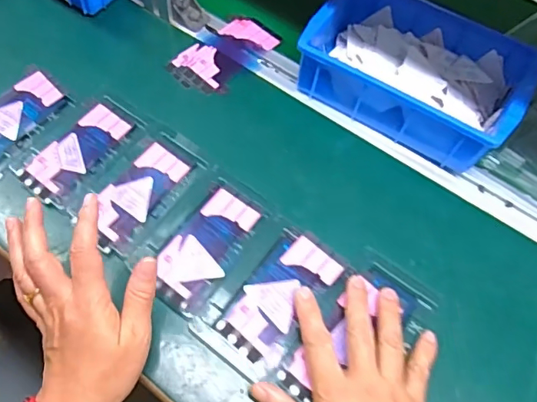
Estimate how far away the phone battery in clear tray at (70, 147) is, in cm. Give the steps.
Edge pixels: (120, 103), (33, 195)
Real span: about 12.1 cm
Span in the image = sqrt((120 - 33)^2 + (195 - 103)^2) = 127 px
Focal length: about 510 px
Distance from the camera = focal length * real span / span in the image = 510 * 12.1 / 127 = 48.6 cm
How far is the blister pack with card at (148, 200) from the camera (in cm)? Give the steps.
Edge pixels: (192, 143), (98, 247)
Real span: about 12.8 cm
Span in the image = sqrt((192 - 98)^2 + (247 - 143)^2) = 140 px
Distance from the camera = focal length * real span / span in the image = 510 * 12.8 / 140 = 46.6 cm
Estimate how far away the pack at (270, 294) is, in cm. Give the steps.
Edge pixels: (319, 243), (221, 358)
Real span: about 12.3 cm
Span in the image = sqrt((319 - 221)^2 + (358 - 243)^2) = 151 px
Distance from the camera = focal length * real span / span in the image = 510 * 12.3 / 151 = 41.5 cm
